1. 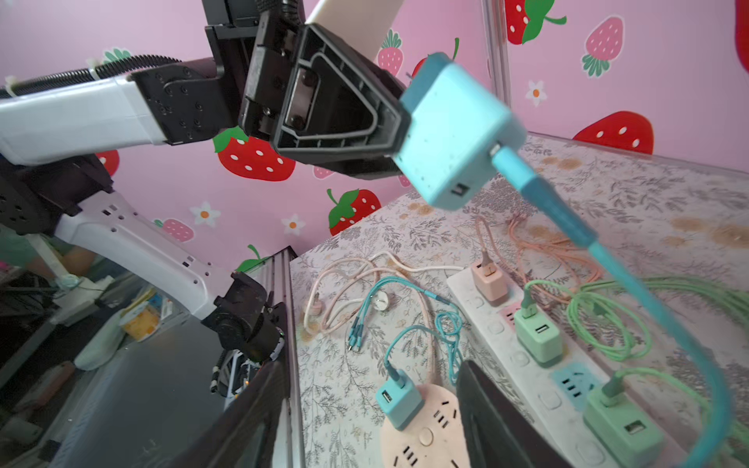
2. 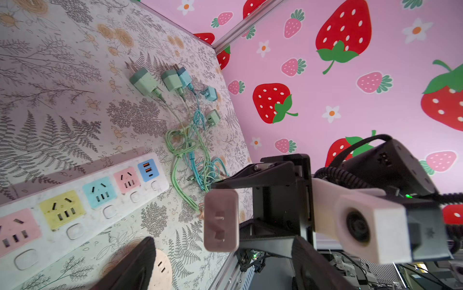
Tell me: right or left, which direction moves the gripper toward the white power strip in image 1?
right
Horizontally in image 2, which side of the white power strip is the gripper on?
right
